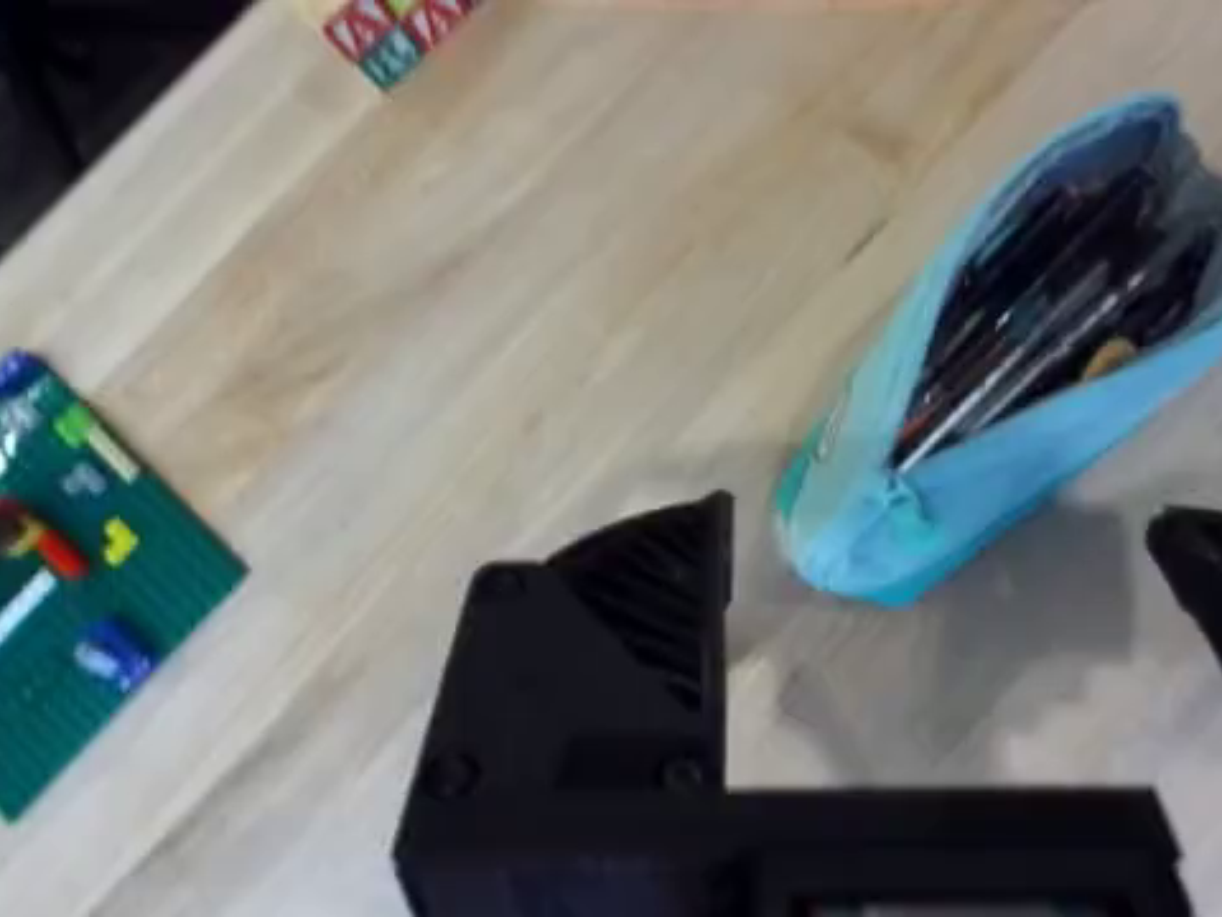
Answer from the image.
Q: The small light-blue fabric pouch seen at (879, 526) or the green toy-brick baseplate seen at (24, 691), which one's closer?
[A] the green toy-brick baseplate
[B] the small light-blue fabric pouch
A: [B] the small light-blue fabric pouch
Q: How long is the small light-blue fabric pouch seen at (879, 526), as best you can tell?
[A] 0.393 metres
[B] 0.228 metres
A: [B] 0.228 metres
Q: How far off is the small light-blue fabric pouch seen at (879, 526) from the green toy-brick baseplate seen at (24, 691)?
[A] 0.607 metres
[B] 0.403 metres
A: [B] 0.403 metres
